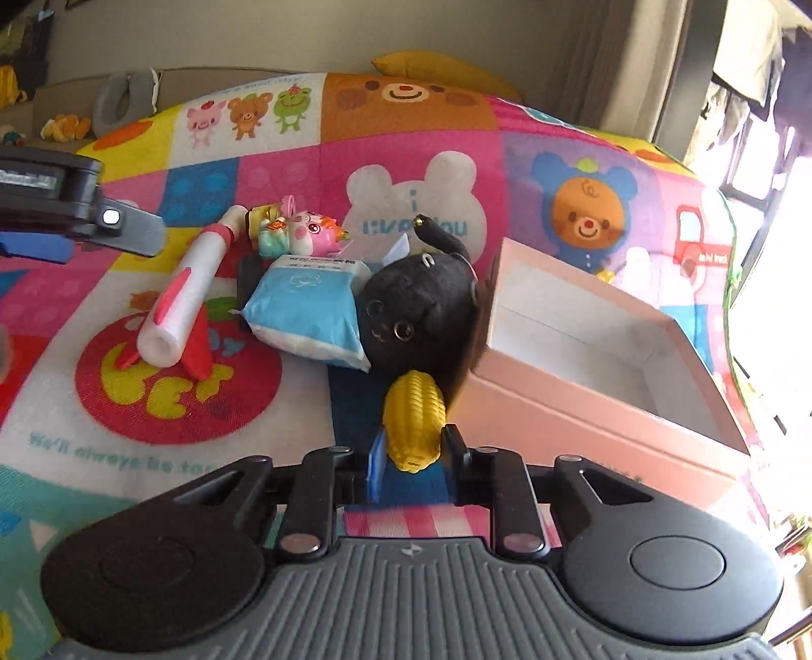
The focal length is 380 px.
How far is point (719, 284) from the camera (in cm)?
38.7
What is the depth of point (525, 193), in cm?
35.9
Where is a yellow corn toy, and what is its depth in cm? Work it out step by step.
Position in the image: (412, 406)
Opposite edges: (383, 421), (445, 421)
Size in the image = 445 - 383 = 62 px
True size ≈ 2.4 cm
Depth = focal length × true size / size in the image = 380 × 2.4 / 62 = 14.7 cm
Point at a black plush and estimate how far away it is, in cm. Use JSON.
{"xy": [415, 308], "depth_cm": 20.5}
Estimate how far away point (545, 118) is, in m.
0.38
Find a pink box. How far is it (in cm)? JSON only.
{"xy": [573, 365], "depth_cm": 31.5}
